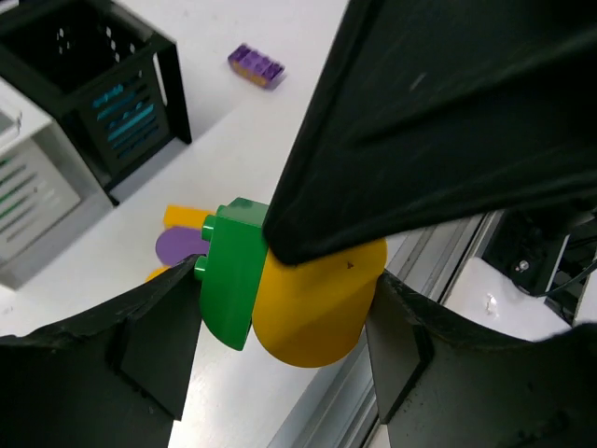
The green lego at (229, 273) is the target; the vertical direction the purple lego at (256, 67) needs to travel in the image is down.
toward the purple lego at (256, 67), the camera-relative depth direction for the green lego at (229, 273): farther
